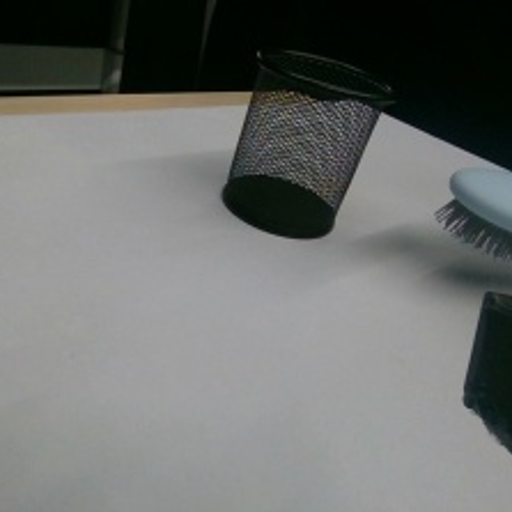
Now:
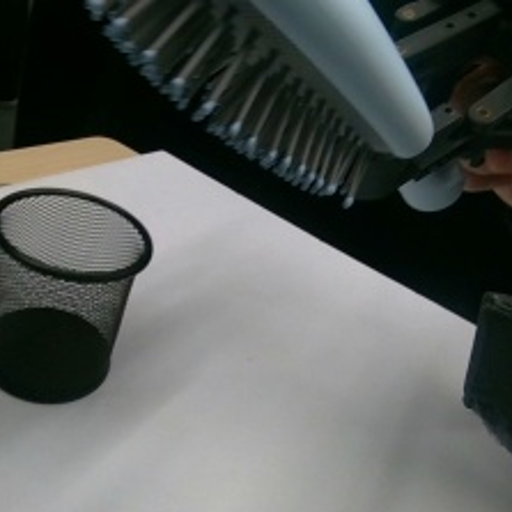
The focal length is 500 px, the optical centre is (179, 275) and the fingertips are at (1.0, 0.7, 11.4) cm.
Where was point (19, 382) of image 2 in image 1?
[256, 214]
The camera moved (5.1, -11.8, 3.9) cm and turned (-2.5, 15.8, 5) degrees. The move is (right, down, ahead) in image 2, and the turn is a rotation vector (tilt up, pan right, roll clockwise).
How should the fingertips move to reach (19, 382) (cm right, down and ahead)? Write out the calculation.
In image 1: (256, 214)
Lens distortion: small
With the camera's turn undone = (256, 214) rotated by (2.5, -15.8, -5) degrees = (111, 191)
Parallax in y = 191 - 382 = -191 px
Pixels from centre = 191 - 275 = -84 px
Depth = (focal length * move down - pixels from centre * move ahead) / parallax = (500 * (-11.8) - (-84) * 3.9) / (-191) = (-5900 - (-327.6)) / (-191) = -5572.4 / (-191) = 29.2 cm
Right of the camera = (x - centre x) * depth / focal length = (19 - 179) * 29.2 / 500 = -9.3 cm
Down from the camera = (y - centre y) * depth / focal length = (382 - 275) * 29.2 / 500 = 6.2 cm
From the fingertips = (right, down, depth) - fingertips = (-9.3, 6.2, 29.2) - (1.0, 0.7, 11.4) = (-10.3, 5.5, 17.8) cm
Would the fingertips close on that exact spot? no
